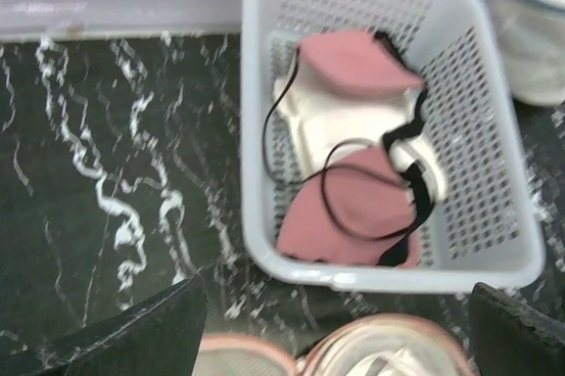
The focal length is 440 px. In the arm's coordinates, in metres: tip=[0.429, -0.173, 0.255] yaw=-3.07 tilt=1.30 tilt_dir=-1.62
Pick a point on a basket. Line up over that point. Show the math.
Basket: pixel (482, 247)
Spot straight below the gripper: (225, 365)
Offset right in the picture ≈ 0.229 m
Offset up in the picture ≈ 0.120 m
Picture right, in the arm's axes = (cos(yaw), sin(yaw)) = (cos(-3.07), sin(-3.07)) = (-0.997, -0.072)
Picture up, in the arm's axes = (-sin(yaw), cos(yaw)) = (0.072, -0.997)
Move = offset right × picture right + offset up × picture up = 0.229 × (-0.997, -0.072) + 0.120 × (0.072, -0.997) = (-0.220, -0.136) m
New position = tip + move = (0.429, -0.173) + (-0.220, -0.136) = (0.209, -0.309) m
Distance to move = √((-0.220)² + (-0.136)²) = 0.259 m
Lined up before the move (within 0.02 m)? 0.259 ≥ 0.02, so no
